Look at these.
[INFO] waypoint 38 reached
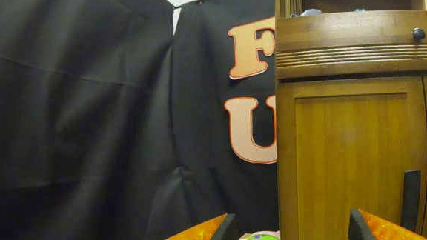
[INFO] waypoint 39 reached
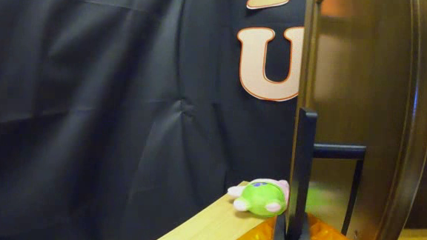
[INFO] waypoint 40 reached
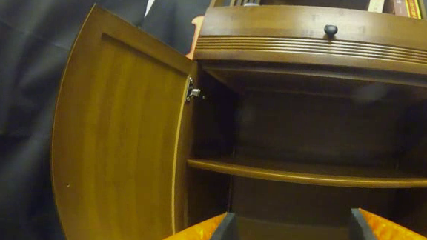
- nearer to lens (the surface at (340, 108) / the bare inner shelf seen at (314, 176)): the bare inner shelf seen at (314, 176)
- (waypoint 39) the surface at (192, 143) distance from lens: 1.065 meters
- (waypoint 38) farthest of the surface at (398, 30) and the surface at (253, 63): the surface at (253, 63)
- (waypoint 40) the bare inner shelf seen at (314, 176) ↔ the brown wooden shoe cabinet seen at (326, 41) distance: 0.300 meters
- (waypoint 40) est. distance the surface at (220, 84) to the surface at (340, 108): 0.398 meters
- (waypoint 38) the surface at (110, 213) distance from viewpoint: 0.802 meters
